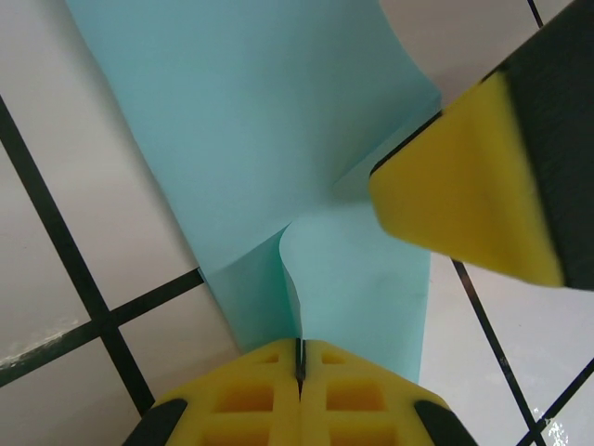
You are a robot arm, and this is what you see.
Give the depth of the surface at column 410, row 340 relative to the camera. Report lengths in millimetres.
110 millimetres

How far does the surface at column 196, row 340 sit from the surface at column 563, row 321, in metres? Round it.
0.14 metres

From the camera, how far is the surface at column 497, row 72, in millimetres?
54 millimetres

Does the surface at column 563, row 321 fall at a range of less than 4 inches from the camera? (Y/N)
N

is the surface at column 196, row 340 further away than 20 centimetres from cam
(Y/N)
N

